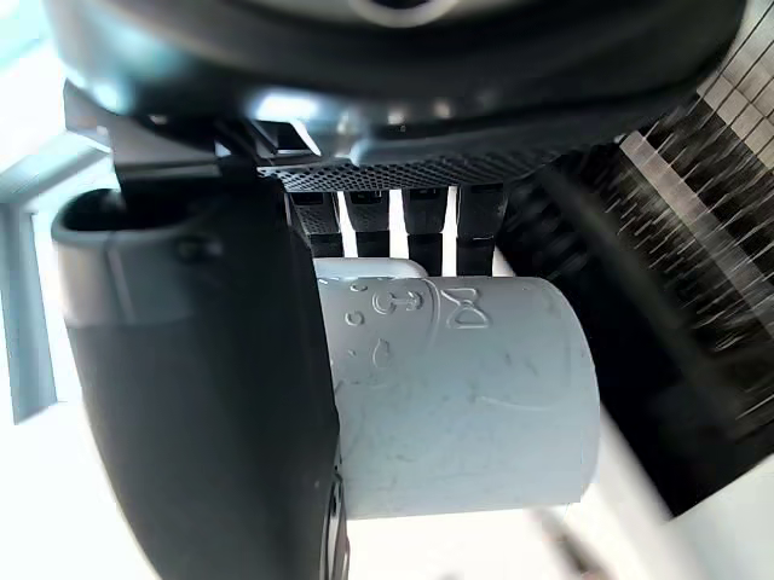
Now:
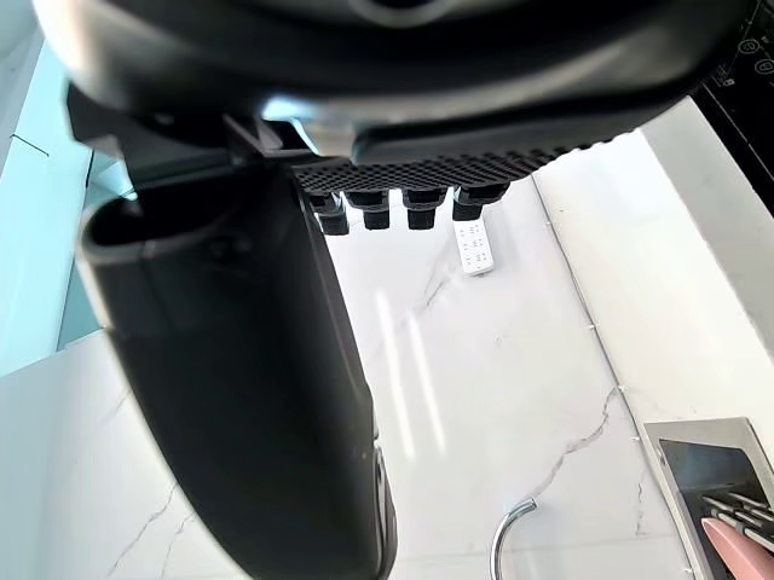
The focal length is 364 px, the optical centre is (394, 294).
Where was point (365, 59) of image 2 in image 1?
on the gripper
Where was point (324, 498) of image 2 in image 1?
on the gripper
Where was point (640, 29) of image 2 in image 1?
on the gripper
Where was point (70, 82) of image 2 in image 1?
on the gripper
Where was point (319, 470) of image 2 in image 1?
on the gripper
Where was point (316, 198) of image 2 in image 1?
on the gripper
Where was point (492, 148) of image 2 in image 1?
on the gripper
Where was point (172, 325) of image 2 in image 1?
on the gripper
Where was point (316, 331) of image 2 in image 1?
on the gripper
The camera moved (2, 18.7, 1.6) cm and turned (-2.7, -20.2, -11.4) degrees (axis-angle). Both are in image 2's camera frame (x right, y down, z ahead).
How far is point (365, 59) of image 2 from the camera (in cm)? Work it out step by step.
Same point in image 1: it moves with the camera, so can't triangulate
Estimated depth ≈ 4.5 cm
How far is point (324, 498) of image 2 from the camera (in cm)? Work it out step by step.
Same point in image 1: it moves with the camera, so can't triangulate
Estimated depth ≈ 6.2 cm
